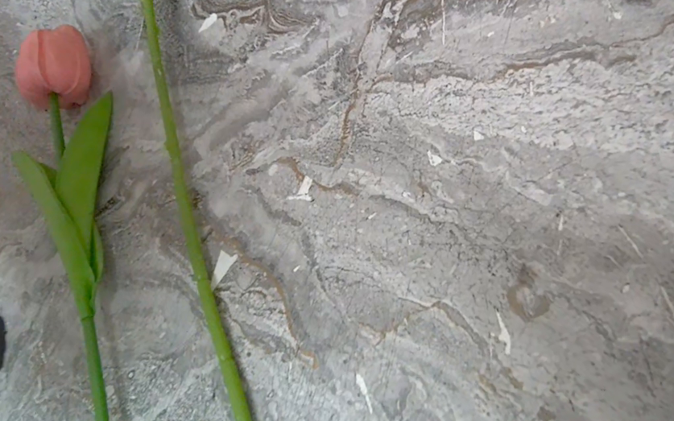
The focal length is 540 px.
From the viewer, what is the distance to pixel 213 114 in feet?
0.926

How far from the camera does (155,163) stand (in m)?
0.291

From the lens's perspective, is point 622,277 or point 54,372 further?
point 54,372

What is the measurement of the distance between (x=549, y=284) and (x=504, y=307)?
0.058 ft

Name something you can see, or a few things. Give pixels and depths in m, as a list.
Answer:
- pink tulip [52,68]: 0.308 m

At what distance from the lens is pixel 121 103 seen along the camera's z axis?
1.043ft

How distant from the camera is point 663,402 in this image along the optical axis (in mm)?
160

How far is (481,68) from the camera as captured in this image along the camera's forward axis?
219 millimetres

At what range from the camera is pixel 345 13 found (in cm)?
26.1

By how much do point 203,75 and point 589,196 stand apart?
0.204 meters

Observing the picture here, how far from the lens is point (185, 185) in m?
0.276

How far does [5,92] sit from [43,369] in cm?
18.4

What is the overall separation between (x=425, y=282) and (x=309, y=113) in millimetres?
95

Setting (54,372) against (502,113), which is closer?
(502,113)

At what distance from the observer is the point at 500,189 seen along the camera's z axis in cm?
20.2

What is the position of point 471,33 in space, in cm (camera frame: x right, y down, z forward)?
(5.9, -7.3, 22.5)

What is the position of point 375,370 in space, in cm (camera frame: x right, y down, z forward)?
(1.6, 5.4, 20.6)

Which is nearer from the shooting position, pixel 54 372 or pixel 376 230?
pixel 376 230
